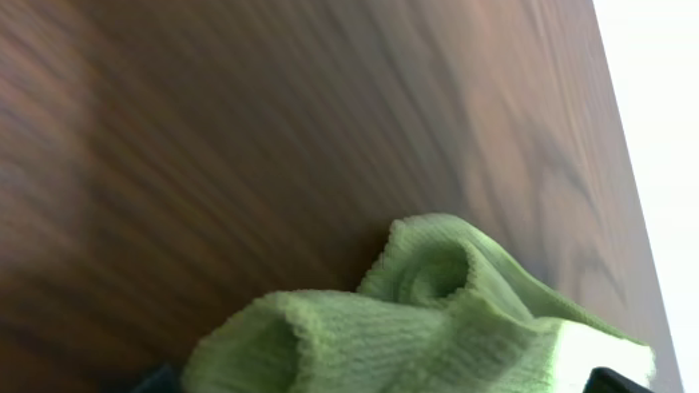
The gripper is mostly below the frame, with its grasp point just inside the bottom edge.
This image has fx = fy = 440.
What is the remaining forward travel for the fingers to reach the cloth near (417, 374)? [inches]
0.3 inches
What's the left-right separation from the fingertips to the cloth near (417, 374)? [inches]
right: 0.4 inches
